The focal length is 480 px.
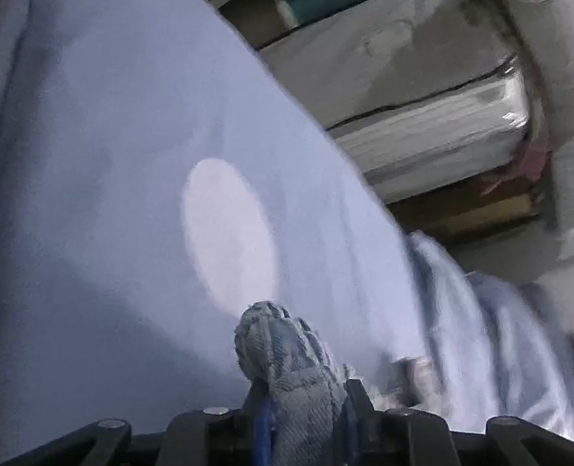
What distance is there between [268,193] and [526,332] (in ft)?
3.00

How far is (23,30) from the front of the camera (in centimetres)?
20.1

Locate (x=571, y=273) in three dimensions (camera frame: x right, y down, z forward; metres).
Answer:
(0.888, 0.112, 1.325)

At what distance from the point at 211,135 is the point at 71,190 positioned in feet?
0.39

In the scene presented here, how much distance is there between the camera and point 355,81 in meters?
0.95

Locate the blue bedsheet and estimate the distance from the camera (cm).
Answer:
(87,142), 18.9 cm

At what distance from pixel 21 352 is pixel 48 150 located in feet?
0.27

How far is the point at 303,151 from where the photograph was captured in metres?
0.42

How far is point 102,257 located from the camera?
0.577 feet

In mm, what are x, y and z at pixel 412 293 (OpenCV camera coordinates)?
(171, 82, 645)

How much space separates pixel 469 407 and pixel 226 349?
63.3 cm

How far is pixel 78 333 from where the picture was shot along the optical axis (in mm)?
154

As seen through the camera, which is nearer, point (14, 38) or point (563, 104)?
point (14, 38)

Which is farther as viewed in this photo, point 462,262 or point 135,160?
point 462,262

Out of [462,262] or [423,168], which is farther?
[462,262]

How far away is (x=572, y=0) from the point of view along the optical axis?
80.3 centimetres

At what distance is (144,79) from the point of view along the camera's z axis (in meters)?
0.24

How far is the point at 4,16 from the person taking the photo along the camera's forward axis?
0.21 metres
